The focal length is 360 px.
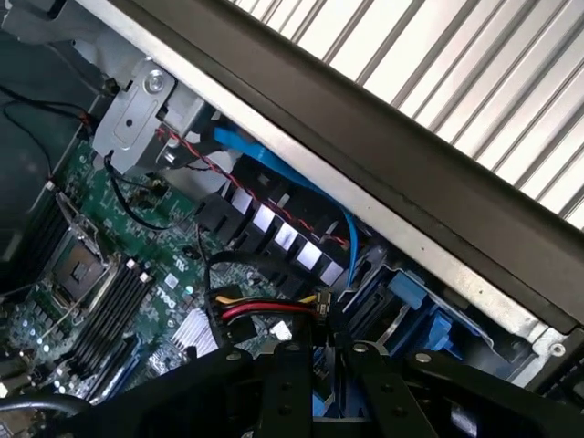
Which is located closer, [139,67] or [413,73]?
[139,67]

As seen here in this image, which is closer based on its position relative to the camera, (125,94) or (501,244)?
(501,244)

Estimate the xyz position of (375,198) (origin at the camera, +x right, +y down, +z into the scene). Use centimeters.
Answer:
(3.7, -1.1, 15.7)

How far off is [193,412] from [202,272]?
10.88 inches

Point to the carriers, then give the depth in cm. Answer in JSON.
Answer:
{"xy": [415, 306], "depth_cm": 16.0}

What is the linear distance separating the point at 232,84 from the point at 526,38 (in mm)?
265

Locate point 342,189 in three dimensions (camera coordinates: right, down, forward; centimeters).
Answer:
(2.3, -1.5, 16.1)

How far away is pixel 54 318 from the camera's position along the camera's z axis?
405 millimetres

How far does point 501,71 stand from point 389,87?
0.300ft

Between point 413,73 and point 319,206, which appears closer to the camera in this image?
point 319,206

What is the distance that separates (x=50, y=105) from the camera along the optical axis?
1.128 feet

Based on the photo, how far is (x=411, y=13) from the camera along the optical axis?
320mm

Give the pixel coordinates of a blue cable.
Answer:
(275, 168)

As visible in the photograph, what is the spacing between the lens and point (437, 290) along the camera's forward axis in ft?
0.539

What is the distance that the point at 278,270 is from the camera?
9.56 inches

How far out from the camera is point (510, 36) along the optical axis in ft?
0.972

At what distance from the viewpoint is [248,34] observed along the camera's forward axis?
0.575ft

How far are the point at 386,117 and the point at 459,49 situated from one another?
210 millimetres

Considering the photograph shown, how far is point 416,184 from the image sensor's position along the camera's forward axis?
0.495ft
